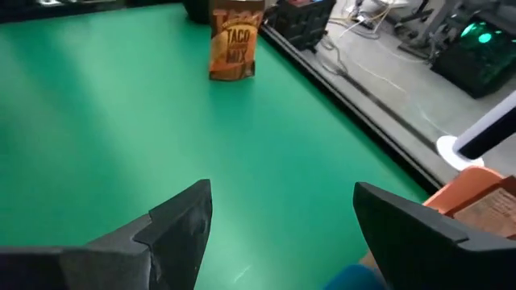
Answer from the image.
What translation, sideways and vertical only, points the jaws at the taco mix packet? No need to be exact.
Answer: left: 49 millimeters, up: 66 millimeters
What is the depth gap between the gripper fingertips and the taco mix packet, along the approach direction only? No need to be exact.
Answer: approx. 309 millimeters
